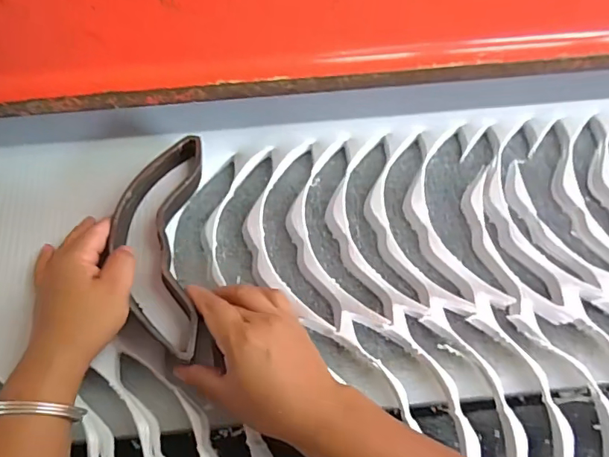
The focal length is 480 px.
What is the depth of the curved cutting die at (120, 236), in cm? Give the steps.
Edge pixels: (185, 136), (181, 360)
Real size ≈ 19.8 cm
Size in the image = √((185 - 181)² + (360 - 136)²) = 224 px
Depth = focal length × real size / size in the image = 480 × 19.8 / 224 = 42.4 cm
